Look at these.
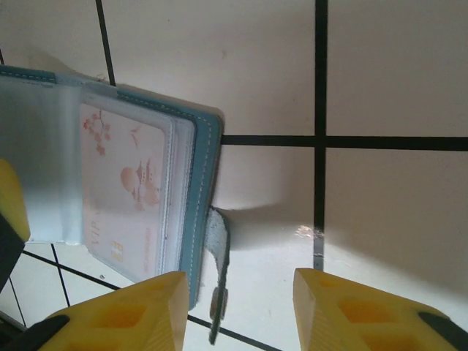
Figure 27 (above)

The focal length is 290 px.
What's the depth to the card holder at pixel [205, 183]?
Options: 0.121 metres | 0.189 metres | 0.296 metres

0.121 metres

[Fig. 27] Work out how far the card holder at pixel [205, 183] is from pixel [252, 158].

0.023 metres.

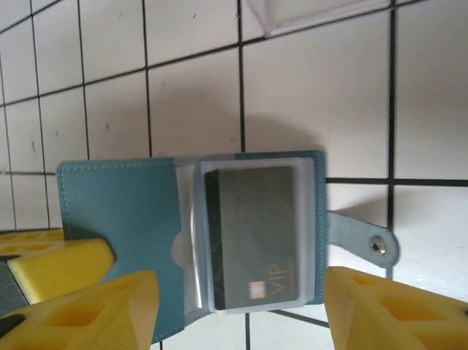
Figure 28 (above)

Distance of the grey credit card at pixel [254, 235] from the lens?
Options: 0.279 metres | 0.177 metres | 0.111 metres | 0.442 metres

0.177 metres

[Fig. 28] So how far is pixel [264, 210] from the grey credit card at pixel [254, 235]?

0.016 metres.

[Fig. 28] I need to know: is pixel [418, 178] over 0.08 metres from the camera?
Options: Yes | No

Yes

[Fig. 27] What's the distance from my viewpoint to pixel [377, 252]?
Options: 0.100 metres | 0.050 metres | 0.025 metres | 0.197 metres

0.100 metres

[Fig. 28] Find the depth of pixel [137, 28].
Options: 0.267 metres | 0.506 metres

0.267 metres

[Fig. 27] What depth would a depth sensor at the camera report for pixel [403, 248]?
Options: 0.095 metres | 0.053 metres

0.095 metres

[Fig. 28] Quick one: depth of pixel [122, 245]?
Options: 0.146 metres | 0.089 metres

0.146 metres

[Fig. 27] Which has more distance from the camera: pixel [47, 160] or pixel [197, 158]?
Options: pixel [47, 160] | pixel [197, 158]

pixel [47, 160]

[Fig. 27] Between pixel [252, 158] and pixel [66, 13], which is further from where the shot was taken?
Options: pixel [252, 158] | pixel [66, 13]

pixel [66, 13]

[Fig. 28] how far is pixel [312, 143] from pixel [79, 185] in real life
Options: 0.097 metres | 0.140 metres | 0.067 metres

0.140 metres

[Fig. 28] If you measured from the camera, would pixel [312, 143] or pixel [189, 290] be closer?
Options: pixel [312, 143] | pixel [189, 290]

pixel [189, 290]

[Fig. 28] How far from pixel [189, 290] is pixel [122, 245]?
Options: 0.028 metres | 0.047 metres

0.047 metres

